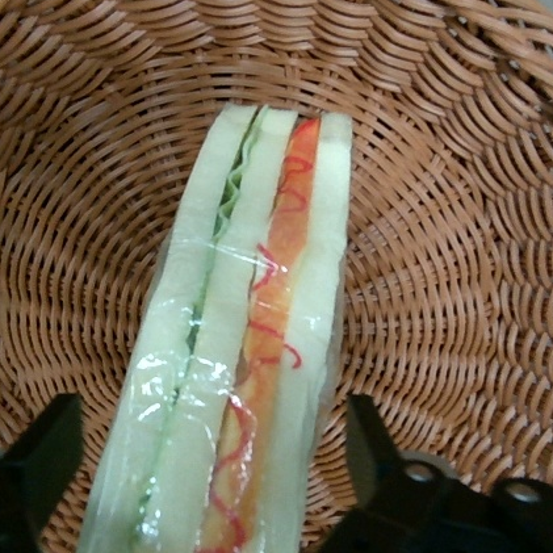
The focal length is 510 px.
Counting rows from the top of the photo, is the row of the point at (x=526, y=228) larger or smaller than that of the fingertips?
smaller
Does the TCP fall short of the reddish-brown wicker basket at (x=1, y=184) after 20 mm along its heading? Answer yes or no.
yes
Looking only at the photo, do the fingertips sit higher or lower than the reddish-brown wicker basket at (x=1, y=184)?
lower
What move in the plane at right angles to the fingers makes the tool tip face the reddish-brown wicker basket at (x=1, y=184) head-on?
left: 90 mm, up: 69 mm
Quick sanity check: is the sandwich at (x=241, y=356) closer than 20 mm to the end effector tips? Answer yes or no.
no
